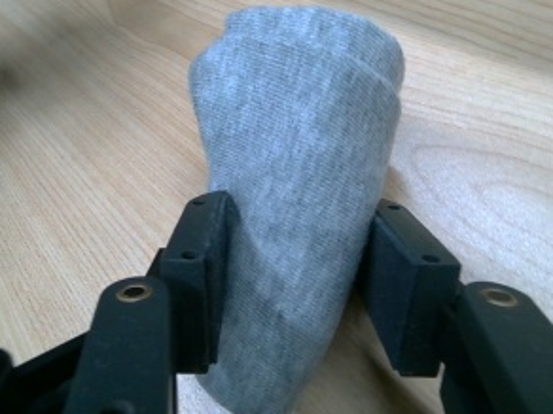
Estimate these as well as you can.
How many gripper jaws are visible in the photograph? Two jaws
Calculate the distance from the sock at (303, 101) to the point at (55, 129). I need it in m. 0.15
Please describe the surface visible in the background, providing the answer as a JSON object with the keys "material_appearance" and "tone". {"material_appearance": "wood grain", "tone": "light"}
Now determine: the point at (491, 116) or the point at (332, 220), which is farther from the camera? point at (491, 116)
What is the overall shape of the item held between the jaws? An elongated roll, roughly cylindrical
